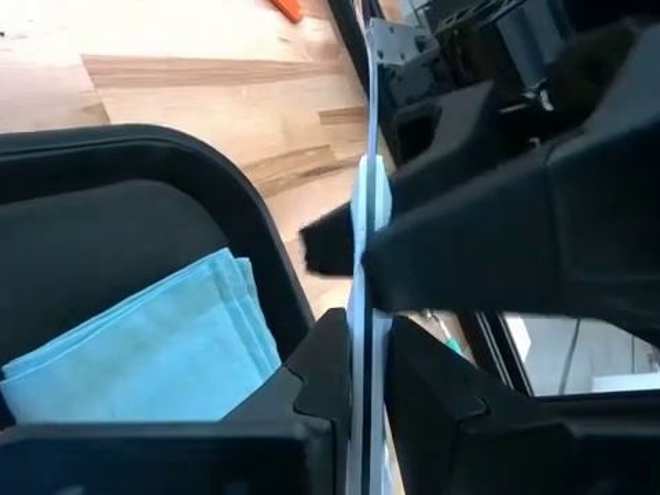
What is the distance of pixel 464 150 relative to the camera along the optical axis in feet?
0.41

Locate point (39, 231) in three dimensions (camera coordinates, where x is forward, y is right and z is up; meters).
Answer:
(0.185, -0.123, 0.007)

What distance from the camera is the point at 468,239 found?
78 millimetres

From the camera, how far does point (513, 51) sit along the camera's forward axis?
360 mm

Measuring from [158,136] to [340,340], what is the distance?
0.18 meters

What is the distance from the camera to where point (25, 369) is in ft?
0.52

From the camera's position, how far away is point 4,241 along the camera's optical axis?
175mm

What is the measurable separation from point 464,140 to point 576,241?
0.05 m

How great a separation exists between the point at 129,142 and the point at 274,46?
0.621ft

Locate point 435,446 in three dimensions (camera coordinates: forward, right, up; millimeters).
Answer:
(70, 17, -31)

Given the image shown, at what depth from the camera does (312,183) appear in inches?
13.57

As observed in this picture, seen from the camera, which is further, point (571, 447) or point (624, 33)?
point (624, 33)

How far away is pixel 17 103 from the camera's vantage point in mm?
195

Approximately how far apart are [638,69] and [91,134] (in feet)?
0.66

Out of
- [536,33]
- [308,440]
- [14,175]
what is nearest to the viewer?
[308,440]

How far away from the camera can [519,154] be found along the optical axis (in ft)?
0.47

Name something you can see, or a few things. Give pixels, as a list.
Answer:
- fork (365, 248)
